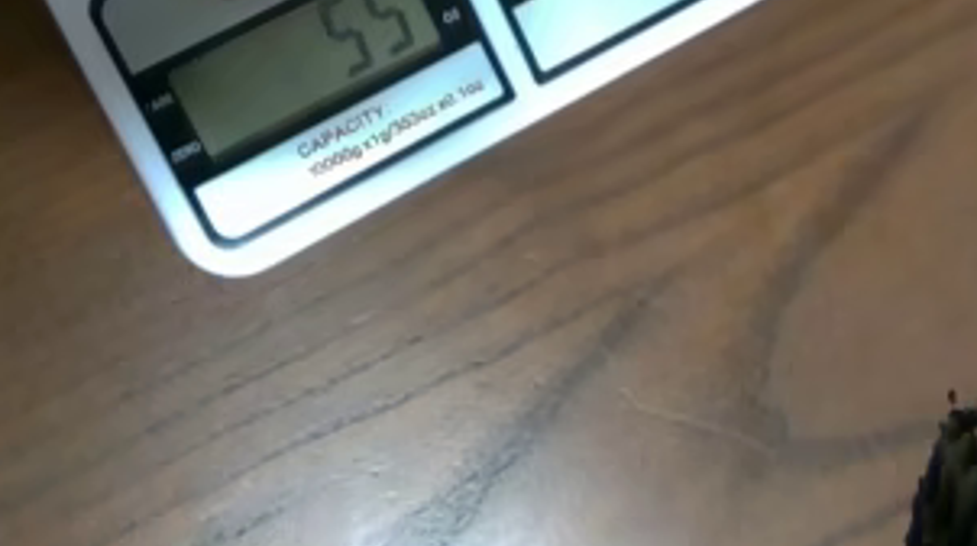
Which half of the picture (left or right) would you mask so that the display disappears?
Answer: left
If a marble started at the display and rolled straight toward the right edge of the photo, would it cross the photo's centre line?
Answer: yes
